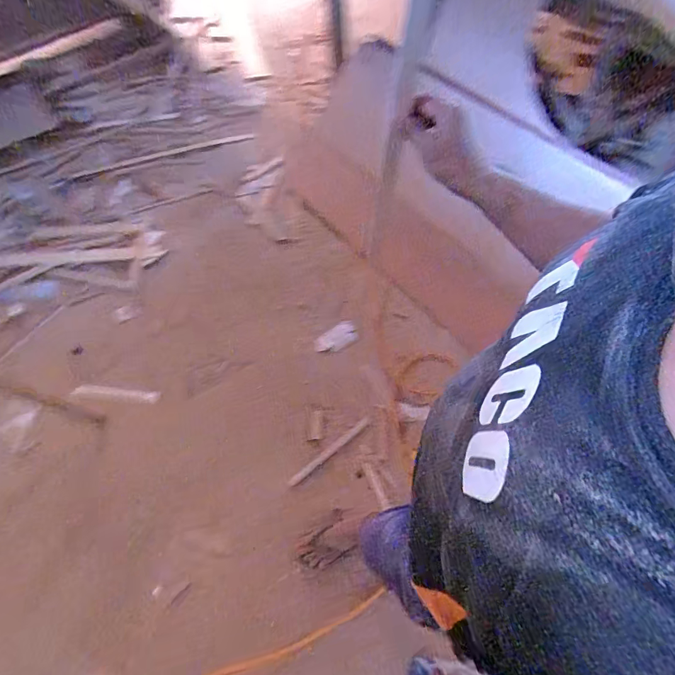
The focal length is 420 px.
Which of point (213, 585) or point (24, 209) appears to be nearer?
point (213, 585)

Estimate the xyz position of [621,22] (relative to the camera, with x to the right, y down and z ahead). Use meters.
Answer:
(1.260, -1.394, 1.851)

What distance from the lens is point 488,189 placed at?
185.0 cm

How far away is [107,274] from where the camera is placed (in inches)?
71.49

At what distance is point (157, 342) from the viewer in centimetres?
167.4

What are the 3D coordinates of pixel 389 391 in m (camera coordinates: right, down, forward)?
(0.197, 0.204, 1.580)

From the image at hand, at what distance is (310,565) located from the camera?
1244mm

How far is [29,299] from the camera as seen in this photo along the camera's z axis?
1.857m

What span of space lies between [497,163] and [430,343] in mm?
866

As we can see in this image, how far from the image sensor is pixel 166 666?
3.779ft

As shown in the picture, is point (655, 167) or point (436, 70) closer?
point (436, 70)

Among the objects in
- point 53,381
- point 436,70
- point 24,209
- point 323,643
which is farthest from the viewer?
point 24,209

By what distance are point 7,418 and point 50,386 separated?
17.6 centimetres

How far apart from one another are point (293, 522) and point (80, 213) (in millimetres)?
1768

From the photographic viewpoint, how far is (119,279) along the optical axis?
1800mm

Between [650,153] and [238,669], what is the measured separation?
2.317 m

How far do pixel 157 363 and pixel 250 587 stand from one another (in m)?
0.850

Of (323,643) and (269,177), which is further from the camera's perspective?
(269,177)

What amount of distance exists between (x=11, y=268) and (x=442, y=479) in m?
2.146

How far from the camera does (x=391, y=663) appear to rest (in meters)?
1.217

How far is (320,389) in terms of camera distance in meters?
1.584

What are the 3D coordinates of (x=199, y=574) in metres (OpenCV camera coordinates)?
(-0.409, 0.705, 1.242)

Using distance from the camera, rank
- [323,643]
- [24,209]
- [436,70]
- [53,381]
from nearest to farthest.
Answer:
[323,643] < [436,70] < [53,381] < [24,209]
